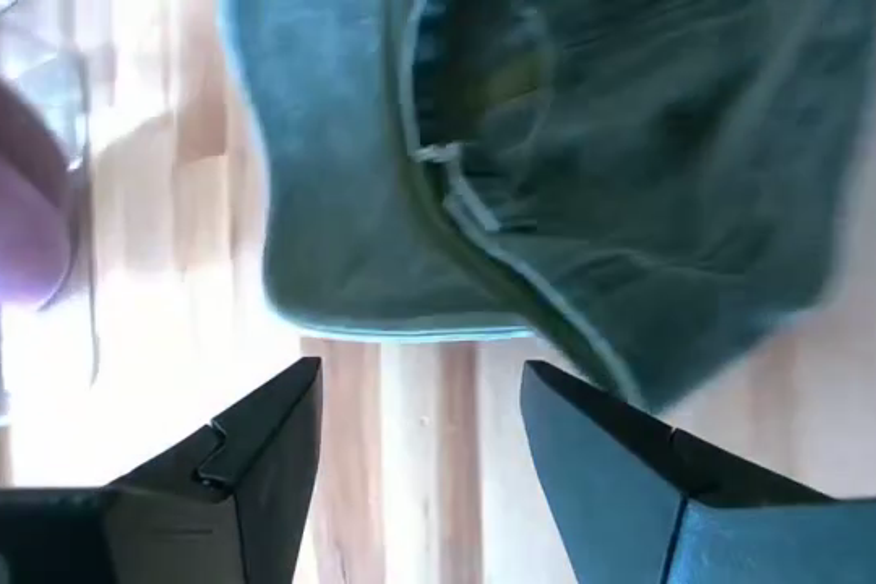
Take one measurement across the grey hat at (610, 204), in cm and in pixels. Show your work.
Actual span: about 18.5 cm
Opposite edges: (271, 204), (839, 204)
Span in pixels = 839 - 271 = 568 px
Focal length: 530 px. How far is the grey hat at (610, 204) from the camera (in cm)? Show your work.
Depth = focal length * actual span / span in pixels = 530 * 18.5 / 568 = 17.3 cm
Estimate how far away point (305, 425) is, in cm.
8.6
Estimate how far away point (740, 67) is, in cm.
14.9
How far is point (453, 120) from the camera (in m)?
0.177
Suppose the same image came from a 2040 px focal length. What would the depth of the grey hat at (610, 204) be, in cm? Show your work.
Depth = focal length * actual span / span in pixels = 2040 * 18.5 / 568 = 66.4 cm
